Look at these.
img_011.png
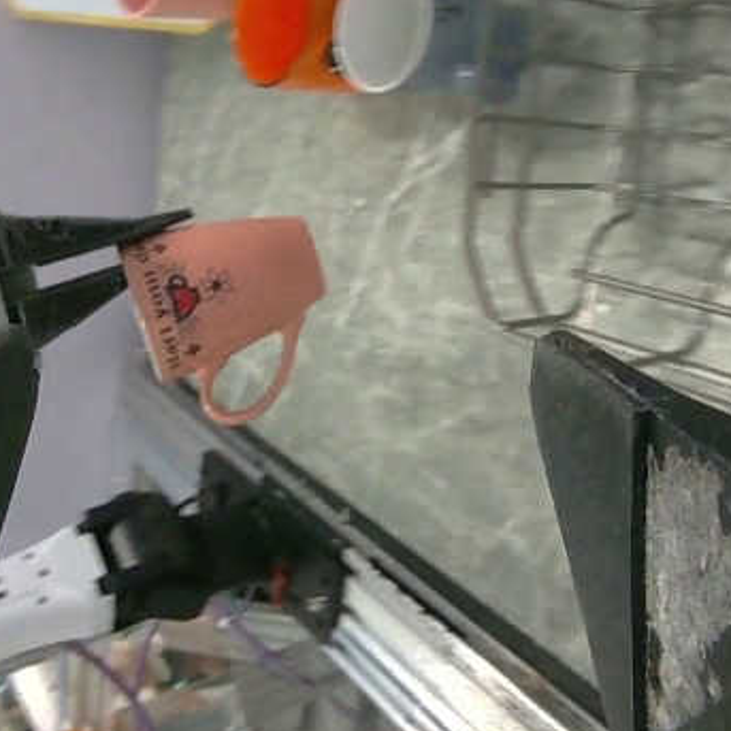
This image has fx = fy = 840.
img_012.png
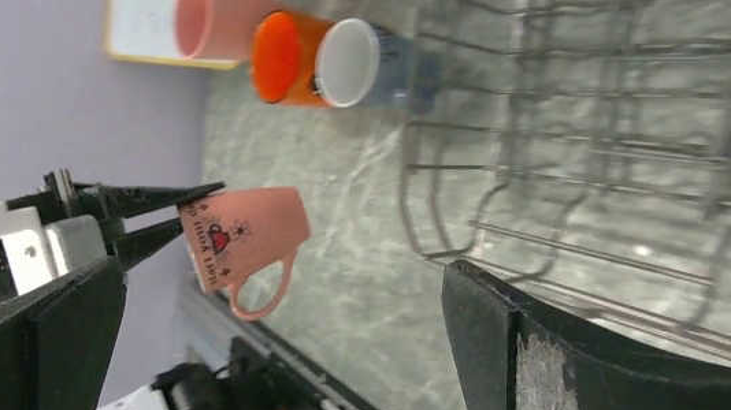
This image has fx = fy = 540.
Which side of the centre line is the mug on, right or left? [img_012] Left.
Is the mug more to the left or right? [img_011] Left.
